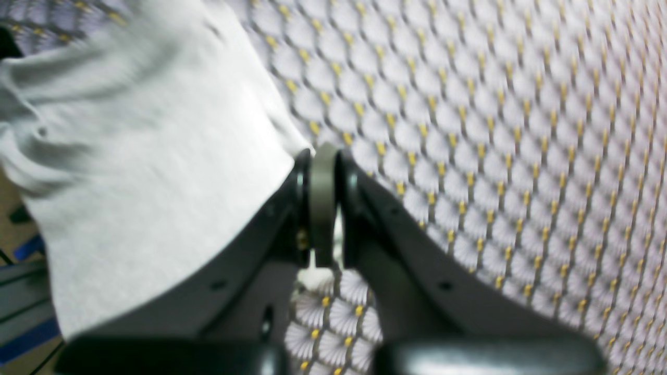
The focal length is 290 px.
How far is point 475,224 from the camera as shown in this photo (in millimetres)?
249

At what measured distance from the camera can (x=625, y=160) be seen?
0.883ft

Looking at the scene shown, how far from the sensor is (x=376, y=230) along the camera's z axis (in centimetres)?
8.0

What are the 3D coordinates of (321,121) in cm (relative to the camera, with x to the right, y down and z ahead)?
(-1.0, -5.4, 23.2)

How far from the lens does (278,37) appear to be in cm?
22.9

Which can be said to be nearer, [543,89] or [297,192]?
[297,192]

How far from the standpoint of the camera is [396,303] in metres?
0.072

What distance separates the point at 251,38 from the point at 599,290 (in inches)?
15.15

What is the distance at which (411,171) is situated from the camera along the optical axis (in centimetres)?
24.2

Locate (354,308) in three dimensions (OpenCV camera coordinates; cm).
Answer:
(1.6, 9.9, 23.6)

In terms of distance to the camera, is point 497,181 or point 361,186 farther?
point 497,181

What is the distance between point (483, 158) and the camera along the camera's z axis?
0.250m

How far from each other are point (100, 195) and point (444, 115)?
0.842 ft

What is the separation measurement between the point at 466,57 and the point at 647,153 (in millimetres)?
209

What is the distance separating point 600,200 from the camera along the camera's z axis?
0.871 ft

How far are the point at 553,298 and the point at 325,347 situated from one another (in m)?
0.212

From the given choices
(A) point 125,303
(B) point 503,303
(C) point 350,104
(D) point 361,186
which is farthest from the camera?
(C) point 350,104

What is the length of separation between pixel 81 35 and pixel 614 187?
472mm

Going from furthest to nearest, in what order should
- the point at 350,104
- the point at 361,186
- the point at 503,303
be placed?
the point at 350,104
the point at 361,186
the point at 503,303

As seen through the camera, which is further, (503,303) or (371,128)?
(371,128)

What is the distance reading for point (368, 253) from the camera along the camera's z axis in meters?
0.089

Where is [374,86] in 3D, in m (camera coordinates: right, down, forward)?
(0.034, -0.085, 0.238)

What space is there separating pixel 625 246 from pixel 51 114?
0.478 meters
